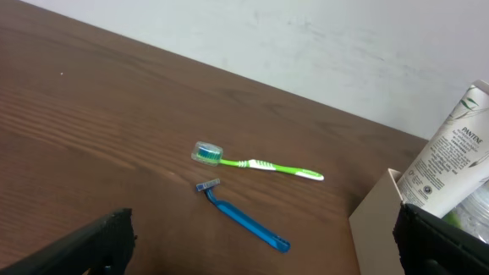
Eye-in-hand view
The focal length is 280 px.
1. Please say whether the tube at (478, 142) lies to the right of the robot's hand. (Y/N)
Y
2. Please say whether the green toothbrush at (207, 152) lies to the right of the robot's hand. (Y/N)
N
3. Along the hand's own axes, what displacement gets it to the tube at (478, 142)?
right by 7.3 inches / down by 1.7 inches / forward by 5.1 inches
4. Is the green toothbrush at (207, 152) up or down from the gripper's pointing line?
down
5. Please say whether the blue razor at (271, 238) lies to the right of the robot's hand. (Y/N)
Y
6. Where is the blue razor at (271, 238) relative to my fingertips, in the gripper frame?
right by 0.5 inches / down by 6.2 inches / forward by 5.1 inches
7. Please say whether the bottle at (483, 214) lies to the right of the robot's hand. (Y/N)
Y
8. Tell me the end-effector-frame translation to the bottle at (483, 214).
right by 8.0 inches / down by 4.3 inches / forward by 4.5 inches
